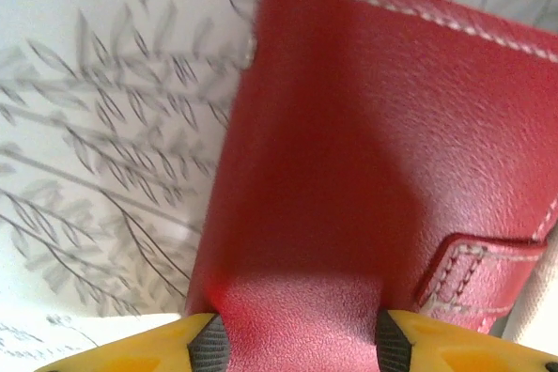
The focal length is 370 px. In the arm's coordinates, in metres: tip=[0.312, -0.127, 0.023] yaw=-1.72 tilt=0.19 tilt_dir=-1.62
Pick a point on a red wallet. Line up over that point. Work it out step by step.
Red wallet: at (384, 184)
Spot straight below the gripper: (300, 328)
Offset right in the picture ≈ 0.019 m
Offset up in the picture ≈ 0.038 m
Picture right, in the arm's axes = (cos(yaw), sin(yaw)) = (cos(-1.72), sin(-1.72)) = (-0.149, -0.989)
Picture up, in the arm's axes = (-sin(yaw), cos(yaw)) = (0.989, -0.149)
Move = offset right × picture right + offset up × picture up = 0.019 × (-0.149, -0.989) + 0.038 × (0.989, -0.149) = (0.035, -0.024) m
Goal = tip + move = (0.312, -0.127) + (0.035, -0.024) = (0.347, -0.151) m
Distance to move = √(0.035² + (-0.024)²) = 0.042 m
Lined up before the move (within 0.02 m)? 0.042 ≥ 0.02, so no
